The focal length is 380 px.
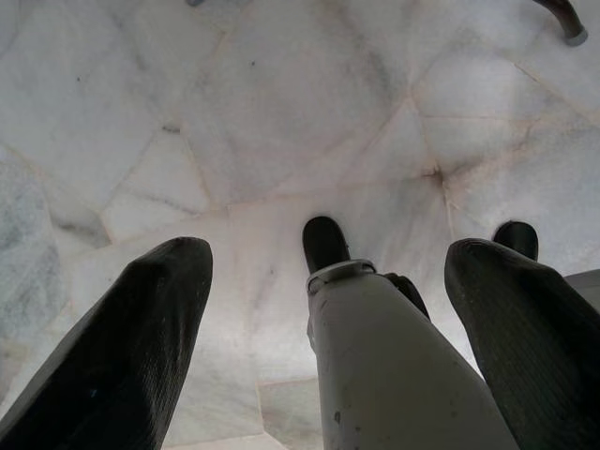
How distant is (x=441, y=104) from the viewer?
64.4 centimetres

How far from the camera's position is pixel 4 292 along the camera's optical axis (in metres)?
0.72

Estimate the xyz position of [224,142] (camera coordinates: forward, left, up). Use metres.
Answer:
(0.670, 0.140, 0.143)

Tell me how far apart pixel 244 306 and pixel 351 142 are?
1.123 feet

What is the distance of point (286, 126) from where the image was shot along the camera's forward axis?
66.2 cm

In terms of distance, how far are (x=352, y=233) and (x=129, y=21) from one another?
546 millimetres

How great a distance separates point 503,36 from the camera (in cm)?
63.4

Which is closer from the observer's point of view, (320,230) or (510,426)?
(510,426)

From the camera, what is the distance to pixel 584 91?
62.8 cm

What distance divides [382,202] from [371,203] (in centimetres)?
1.8

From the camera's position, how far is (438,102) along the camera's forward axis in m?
0.64

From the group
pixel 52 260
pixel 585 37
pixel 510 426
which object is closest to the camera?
pixel 510 426

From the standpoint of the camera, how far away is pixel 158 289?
69 mm

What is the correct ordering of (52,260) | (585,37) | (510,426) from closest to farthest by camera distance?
(510,426), (585,37), (52,260)

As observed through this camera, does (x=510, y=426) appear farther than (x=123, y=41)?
No

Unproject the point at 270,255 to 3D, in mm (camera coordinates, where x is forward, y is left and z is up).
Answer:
(672, 59, -55)

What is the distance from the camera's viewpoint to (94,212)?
69.7 cm

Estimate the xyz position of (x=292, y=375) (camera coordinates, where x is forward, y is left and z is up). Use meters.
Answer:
(0.681, 0.020, -0.270)

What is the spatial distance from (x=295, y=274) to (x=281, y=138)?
23.8cm

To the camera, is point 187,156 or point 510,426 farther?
point 187,156

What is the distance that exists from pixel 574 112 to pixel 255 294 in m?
0.62

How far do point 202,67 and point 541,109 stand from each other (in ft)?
1.91

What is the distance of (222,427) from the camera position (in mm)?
697
